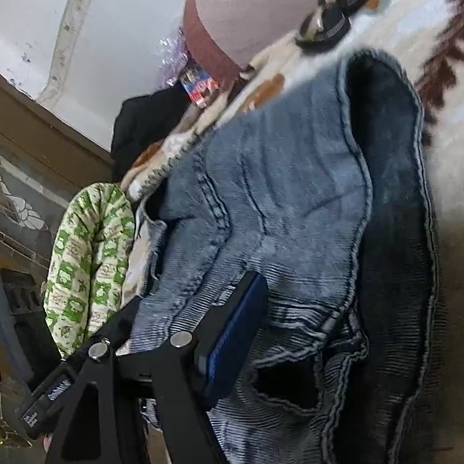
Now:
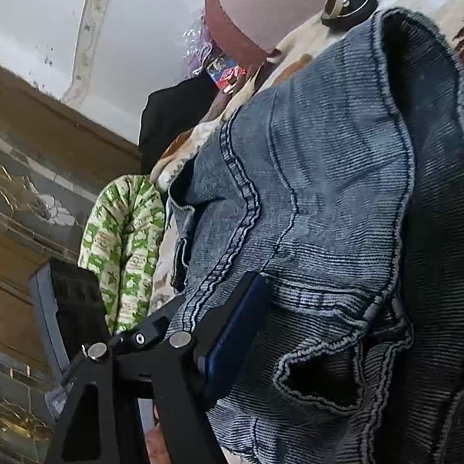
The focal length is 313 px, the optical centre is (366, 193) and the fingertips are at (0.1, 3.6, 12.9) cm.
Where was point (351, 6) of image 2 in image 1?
[325, 30]
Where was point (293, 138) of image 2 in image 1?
[262, 166]
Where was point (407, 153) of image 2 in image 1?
[366, 185]
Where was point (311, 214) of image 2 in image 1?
[277, 236]
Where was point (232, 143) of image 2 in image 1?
[205, 166]
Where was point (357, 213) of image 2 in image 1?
[319, 237]
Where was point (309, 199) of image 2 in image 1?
[276, 222]
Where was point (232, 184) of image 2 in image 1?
[204, 203]
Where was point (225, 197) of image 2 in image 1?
[197, 215]
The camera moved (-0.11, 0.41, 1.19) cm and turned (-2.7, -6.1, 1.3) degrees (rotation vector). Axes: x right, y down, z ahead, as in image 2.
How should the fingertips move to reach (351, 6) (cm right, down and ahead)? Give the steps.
Same point in image 1: (325, 30)
Lens distortion: too large to triangulate
Estimated depth ≈ 26.0 cm
Right of the camera ≈ -1.4 cm
Down from the camera ≈ -17.7 cm
Offset = (right, down, depth) - fingertips = (-1.4, -17.7, 26.0) - (0.1, 3.6, 12.9) = (-1.5, -21.3, 13.1) cm
Between the fingers? no
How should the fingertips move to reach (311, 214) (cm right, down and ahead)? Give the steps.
Same point in image 1: (277, 236)
Lens distortion: small
With the camera's turn undone = (277, 236) rotated by (2.7, 6.1, -1.3) degrees = (313, 222)
Shift in y = 222 - 214 = 8 px, too small to triangulate
Estimated depth ≈ 13.1 cm
Right of the camera = (x - centre x) · depth / focal length = (311 - 366) · 13.1 / 313 = -2.3 cm
Down from the camera = (y - centre y) · depth / focal length = (214 - 193) · 13.1 / 313 = 0.9 cm
Offset = (right, down, depth) - fingertips = (-2.3, 0.9, 13.1) - (0.1, 3.6, 12.9) = (-2.4, -2.7, 0.2) cm
Between the fingers? no
